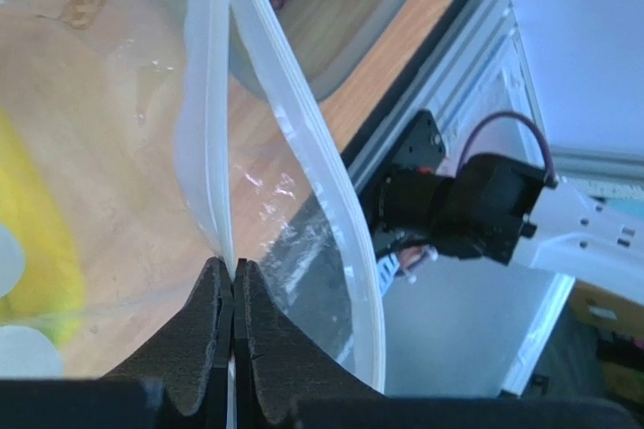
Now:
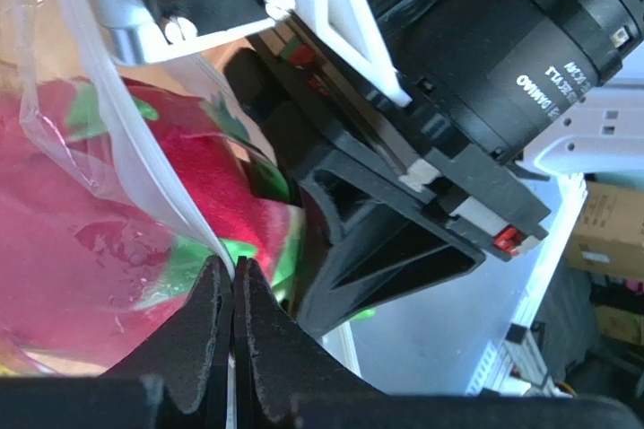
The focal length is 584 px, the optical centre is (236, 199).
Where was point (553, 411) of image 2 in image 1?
on the gripper
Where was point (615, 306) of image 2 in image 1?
[622, 364]
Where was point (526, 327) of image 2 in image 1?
[521, 389]
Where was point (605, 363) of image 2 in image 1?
hidden
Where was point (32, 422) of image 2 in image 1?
on the gripper
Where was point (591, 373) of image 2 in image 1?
out of view
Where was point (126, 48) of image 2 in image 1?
moved
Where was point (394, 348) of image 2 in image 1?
hidden
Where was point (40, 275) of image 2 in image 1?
out of view
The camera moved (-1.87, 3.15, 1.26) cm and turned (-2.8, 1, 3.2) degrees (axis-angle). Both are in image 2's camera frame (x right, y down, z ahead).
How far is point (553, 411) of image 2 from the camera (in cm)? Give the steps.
Same point in image 1: it moves with the camera, so can't triangulate
Estimated depth ~ 3.2 cm
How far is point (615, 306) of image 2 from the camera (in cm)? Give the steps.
Same point in image 1: (622, 364)
Lens distortion: small
With the camera's turn undone = (622, 364) rotated by (2.8, -1, -3.2) degrees = (611, 311)
Parallax in y = 311 - 306 = 5 px, too small to triangulate
Estimated depth ~ 367.8 cm
